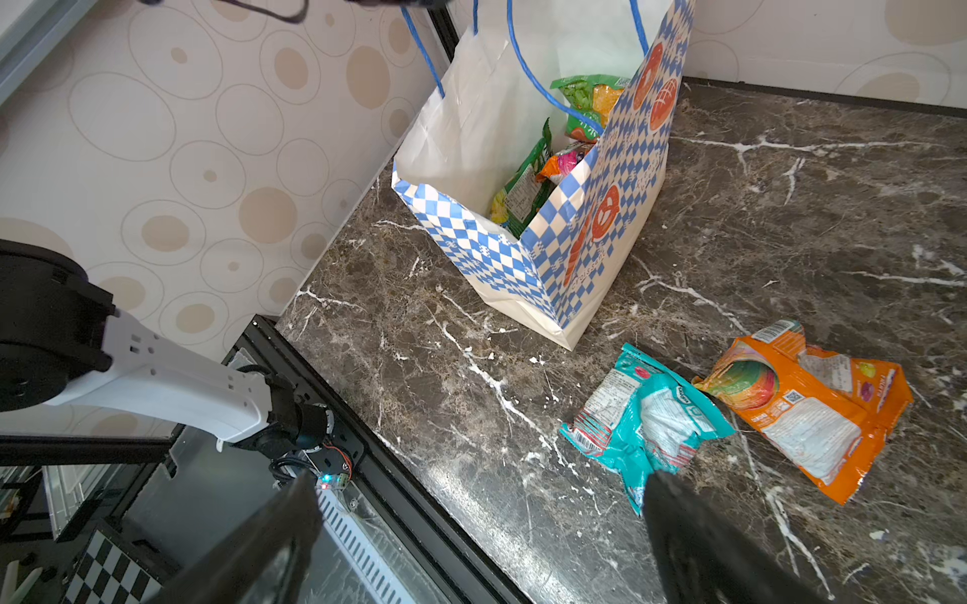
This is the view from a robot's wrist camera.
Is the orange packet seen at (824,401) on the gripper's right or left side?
right
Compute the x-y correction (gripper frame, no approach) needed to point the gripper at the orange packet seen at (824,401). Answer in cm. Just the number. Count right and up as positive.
30.9, -12.6
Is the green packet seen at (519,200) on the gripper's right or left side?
right
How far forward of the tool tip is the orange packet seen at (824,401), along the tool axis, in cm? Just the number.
17.5
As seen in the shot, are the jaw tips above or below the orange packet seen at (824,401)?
below
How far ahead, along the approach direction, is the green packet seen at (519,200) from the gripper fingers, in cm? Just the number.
40.3
